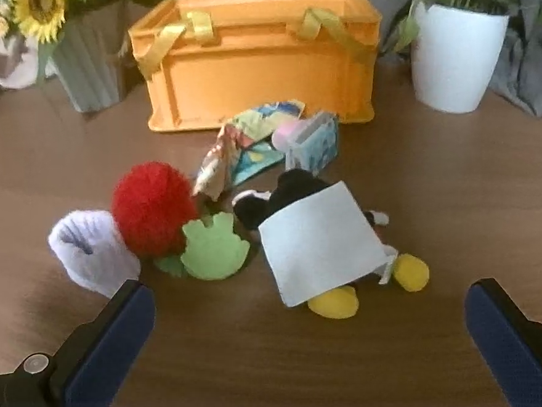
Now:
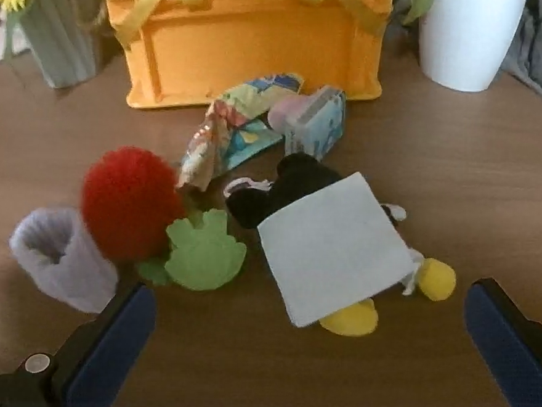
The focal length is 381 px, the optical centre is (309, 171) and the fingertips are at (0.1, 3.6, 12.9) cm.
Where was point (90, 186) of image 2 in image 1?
[118, 192]
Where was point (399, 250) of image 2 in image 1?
[373, 245]
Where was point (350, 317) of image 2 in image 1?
[334, 302]
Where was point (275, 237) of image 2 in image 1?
[270, 235]
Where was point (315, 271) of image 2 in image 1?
[301, 262]
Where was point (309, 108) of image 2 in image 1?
[305, 130]
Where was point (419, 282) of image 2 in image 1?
[393, 274]
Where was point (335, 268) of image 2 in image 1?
[320, 259]
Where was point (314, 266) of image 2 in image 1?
[301, 258]
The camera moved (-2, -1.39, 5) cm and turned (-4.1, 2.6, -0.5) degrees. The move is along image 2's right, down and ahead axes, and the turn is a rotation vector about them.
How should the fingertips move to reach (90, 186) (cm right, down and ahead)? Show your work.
Same point in image 1: (118, 192)
Lens distortion: large, but it has little effect on this depth
With the camera's turn undone = (118, 192) rotated by (4.1, -2.6, 0.5) degrees = (96, 163)
Parallax in y = 163 - 186 = -23 px
Pixels from centre = 163 - 171 = -8 px
Depth = (focal length · move down - pixels from centre · move ahead) / parallax = (381 · (-1.39) - (-8) · 5) / (-23) = (-529.59 - (-40)) / (-23) = -489.59 / (-23) = 21.3 cm
Right of the camera ≈ -13.9 cm
Down from the camera ≈ 1.0 cm
From the fingertips = (right, down, depth) - fingertips = (-13.9, 1.0, 21.3) - (0.1, 3.6, 12.9) = (-14.0, -2.6, 8.4) cm
Is that point where the fingertips would close? no
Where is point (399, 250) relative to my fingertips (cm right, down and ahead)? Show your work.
Same point in image 1: (373, 245)
Lens distortion: small
With the camera's turn undone = (373, 245) rotated by (4.1, -2.6, 0.5) degrees = (354, 217)
Parallax in x = 354 - 399 = -45 px
Pixels from centre = 354 - 309 = 45 px
Depth = (focal length · move right - pixels from centre · move ahead) / parallax = (381 · (-2) - 45 · 5) / (-45) = (-762 - 225) / (-45) = -987 / (-45) = 21.9 cm
Right of the camera ≈ 5.4 cm
Down from the camera ≈ 4.7 cm
From the fingertips = (right, down, depth) - fingertips = (5.4, 4.7, 21.9) - (0.1, 3.6, 12.9) = (5.3, 1.1, 9.0) cm
Is that point where the fingertips would close? no
